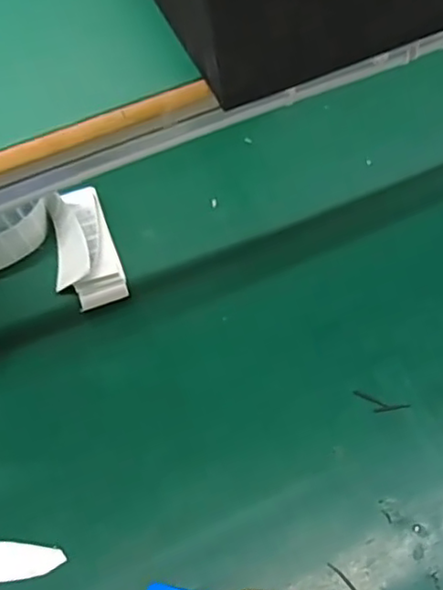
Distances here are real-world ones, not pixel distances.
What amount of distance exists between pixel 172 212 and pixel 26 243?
8.84 inches

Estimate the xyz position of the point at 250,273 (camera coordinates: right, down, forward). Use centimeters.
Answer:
(5.1, -2.8, 96.2)

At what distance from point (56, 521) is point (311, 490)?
1.069ft

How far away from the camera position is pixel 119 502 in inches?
29.70

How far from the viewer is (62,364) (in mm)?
870

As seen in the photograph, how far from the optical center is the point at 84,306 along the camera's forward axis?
94.4 centimetres

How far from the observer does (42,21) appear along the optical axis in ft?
1.974

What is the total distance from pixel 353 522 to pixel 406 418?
166 mm

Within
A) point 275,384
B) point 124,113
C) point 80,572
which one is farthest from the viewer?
point 275,384

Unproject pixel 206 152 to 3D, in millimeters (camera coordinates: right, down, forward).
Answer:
(-14, -215, 1023)

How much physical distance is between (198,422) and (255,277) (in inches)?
10.09

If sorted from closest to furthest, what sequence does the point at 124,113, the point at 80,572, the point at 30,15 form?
the point at 124,113 < the point at 30,15 < the point at 80,572

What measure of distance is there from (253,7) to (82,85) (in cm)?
24.6

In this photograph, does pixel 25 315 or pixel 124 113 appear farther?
pixel 25 315

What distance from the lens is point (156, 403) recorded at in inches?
32.66

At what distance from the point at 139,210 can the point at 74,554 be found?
540mm

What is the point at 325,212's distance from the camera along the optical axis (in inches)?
40.99

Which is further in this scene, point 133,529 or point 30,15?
point 133,529

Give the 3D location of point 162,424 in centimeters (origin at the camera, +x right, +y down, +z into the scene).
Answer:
(-7.8, 18.1, 81.3)

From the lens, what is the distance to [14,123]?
23.77 inches

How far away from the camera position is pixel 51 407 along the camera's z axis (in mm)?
826

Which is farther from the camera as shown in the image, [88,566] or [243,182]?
[243,182]

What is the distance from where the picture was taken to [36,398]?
840 mm
